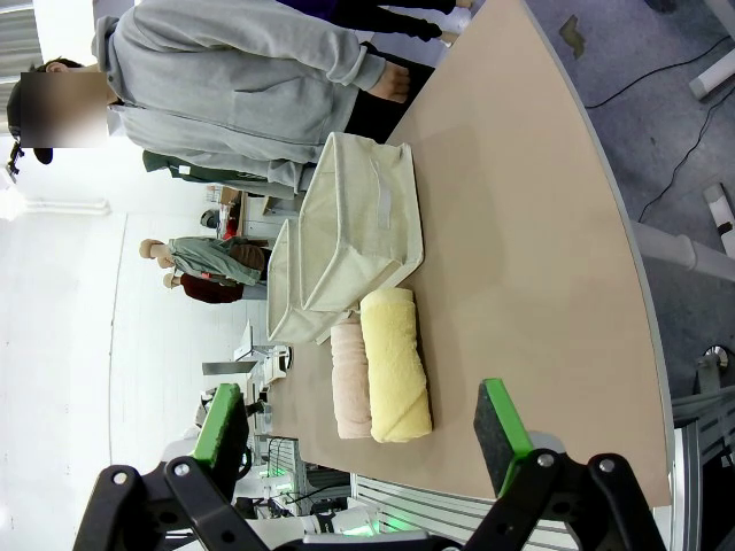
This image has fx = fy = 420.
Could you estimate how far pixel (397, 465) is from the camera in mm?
626 millimeters.
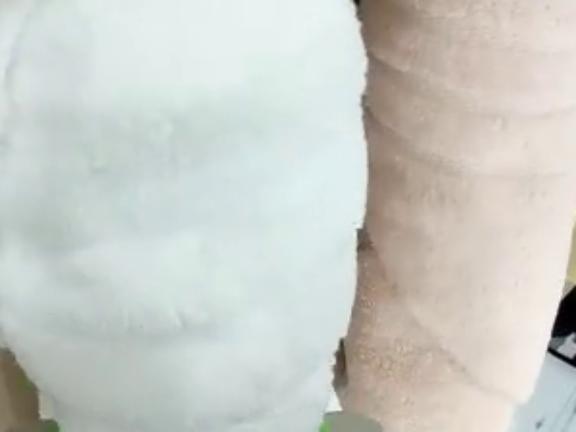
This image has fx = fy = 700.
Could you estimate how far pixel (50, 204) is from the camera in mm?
76 millimeters.
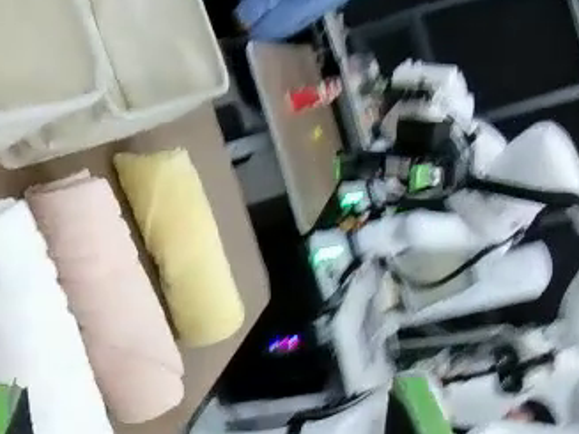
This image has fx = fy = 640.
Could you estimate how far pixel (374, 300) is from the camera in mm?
2679 millimeters.
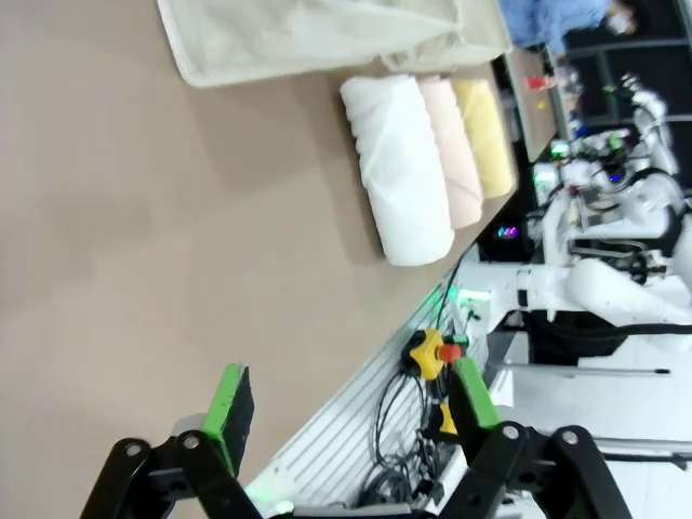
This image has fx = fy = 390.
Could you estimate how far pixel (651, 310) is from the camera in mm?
663 millimeters.
